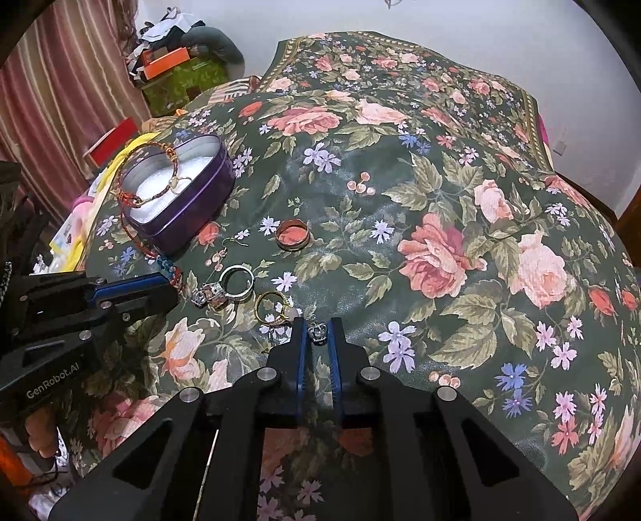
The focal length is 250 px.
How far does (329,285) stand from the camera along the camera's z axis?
0.446ft

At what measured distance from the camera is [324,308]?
12.9 centimetres

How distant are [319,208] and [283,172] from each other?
0.041 meters

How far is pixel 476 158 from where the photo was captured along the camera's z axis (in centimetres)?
14.9

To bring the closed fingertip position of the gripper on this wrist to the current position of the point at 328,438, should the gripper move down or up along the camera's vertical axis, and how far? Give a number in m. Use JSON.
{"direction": "down", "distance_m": 0.042}

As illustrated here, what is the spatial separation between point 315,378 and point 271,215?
0.361ft

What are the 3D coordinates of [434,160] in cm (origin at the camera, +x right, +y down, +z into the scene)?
(8.9, -7.7, 15.5)

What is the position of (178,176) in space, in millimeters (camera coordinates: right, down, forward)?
(-109, -72, 170)

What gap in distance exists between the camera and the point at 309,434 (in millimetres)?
95

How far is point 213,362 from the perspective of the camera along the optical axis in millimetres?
114

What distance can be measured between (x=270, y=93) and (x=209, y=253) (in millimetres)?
236

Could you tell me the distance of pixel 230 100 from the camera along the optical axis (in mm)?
263

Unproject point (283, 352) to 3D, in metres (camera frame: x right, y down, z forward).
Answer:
(-0.011, 0.034, 0.092)

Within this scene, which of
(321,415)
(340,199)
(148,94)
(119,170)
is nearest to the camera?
(321,415)

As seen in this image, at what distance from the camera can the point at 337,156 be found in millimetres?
162

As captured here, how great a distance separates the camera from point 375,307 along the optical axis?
0.128 meters

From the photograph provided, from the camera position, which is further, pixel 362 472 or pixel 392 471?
pixel 362 472

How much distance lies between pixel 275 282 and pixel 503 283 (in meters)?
0.129

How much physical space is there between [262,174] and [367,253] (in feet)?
0.326

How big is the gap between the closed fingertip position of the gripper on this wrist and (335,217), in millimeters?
75

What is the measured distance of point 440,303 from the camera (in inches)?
4.72

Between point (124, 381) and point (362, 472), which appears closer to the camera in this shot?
point (362, 472)

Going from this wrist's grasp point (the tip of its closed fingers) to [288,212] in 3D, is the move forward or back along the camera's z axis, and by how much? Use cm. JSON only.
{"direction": "forward", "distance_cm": 3.6}

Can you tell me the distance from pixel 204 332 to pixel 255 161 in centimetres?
13.7

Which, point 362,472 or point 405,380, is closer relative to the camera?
point 362,472

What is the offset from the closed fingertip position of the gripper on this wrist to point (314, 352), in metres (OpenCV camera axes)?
(0.000, 0.007, -0.011)

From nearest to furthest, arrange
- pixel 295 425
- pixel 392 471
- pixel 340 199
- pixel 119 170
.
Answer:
pixel 392 471
pixel 295 425
pixel 340 199
pixel 119 170
